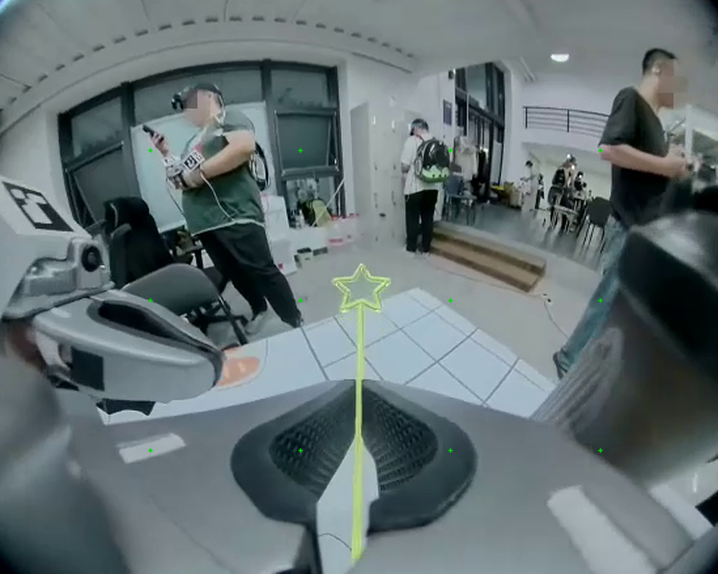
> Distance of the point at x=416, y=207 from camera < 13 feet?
Yes.
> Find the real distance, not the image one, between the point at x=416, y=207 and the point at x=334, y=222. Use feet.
3.4
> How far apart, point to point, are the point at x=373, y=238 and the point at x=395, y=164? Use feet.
3.2
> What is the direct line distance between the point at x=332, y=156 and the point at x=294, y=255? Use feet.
4.8
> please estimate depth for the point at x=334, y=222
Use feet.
8.0
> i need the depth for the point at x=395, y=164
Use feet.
7.0
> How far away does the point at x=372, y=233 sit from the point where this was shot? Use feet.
8.0
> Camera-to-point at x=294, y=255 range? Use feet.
7.4
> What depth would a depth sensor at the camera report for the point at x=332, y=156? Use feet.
7.8
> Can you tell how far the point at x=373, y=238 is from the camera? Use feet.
8.0
